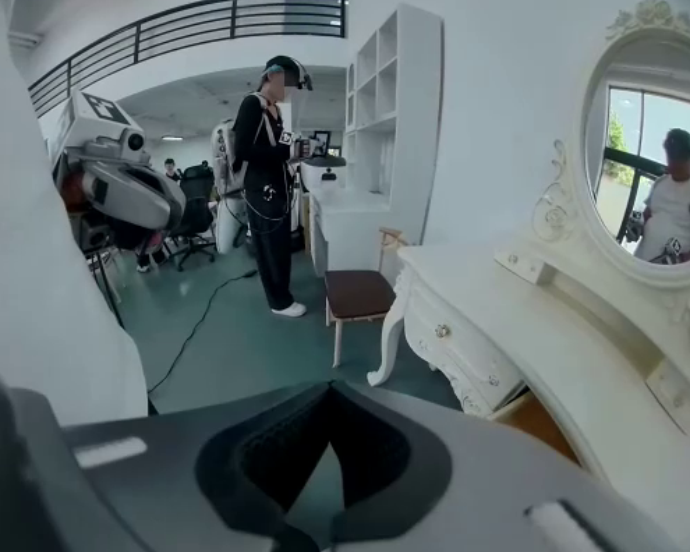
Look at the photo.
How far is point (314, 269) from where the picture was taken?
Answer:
208 cm
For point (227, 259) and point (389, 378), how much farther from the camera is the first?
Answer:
117 cm
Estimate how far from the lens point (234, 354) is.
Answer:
115 cm
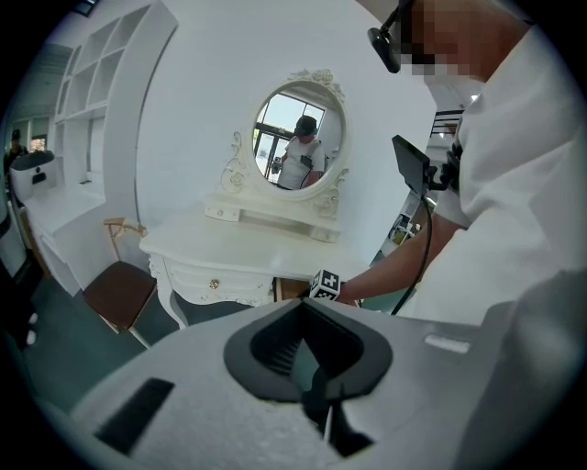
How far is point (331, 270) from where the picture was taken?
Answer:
56 cm
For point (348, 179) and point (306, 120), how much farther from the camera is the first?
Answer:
16 cm
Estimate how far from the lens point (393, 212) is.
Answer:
93 cm
